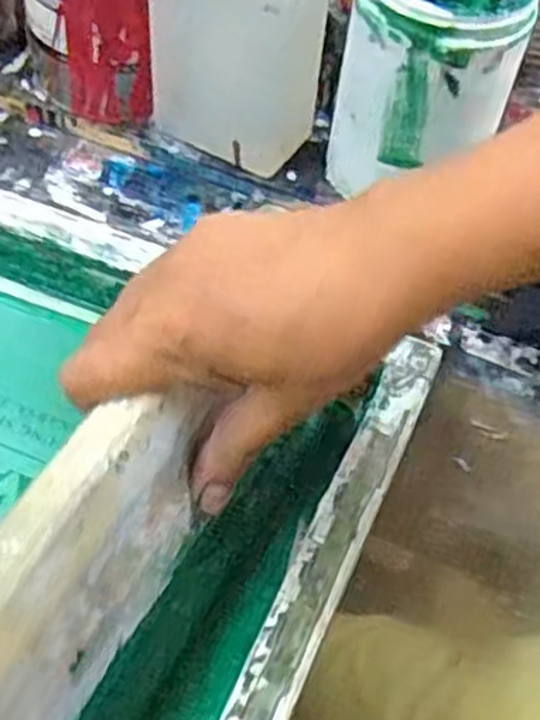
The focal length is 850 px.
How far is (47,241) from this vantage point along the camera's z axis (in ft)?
1.603

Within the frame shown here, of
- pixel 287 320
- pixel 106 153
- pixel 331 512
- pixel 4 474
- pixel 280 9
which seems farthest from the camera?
pixel 106 153

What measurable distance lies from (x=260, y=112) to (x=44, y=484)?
12.87 inches

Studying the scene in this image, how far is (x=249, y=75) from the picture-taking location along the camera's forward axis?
20.81 inches

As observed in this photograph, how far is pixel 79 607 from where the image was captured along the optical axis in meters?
0.316

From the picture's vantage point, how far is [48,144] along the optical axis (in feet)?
1.984

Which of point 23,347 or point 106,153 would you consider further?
point 106,153

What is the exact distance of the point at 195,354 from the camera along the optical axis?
0.314 m

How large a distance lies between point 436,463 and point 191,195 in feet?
0.812

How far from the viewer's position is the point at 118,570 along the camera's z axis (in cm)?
32.9

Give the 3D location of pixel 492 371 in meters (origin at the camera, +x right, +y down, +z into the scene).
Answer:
(0.132, 0.007, 0.509)

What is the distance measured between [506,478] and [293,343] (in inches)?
8.10

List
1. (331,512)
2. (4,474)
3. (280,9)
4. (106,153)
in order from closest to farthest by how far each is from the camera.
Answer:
(331,512), (4,474), (280,9), (106,153)

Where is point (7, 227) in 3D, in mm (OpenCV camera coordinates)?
(-149, -75, 494)

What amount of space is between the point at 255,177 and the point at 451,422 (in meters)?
0.216

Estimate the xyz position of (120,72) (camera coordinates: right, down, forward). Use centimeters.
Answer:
(-9.7, -18.5, 57.1)

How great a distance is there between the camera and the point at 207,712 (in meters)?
0.357

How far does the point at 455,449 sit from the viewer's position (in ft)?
1.547

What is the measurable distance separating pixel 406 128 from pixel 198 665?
32.1cm

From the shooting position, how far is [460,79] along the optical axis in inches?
18.86

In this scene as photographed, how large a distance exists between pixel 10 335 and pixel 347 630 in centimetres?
29.0

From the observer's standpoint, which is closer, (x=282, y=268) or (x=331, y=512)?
(x=282, y=268)

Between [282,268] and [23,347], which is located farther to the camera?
[23,347]
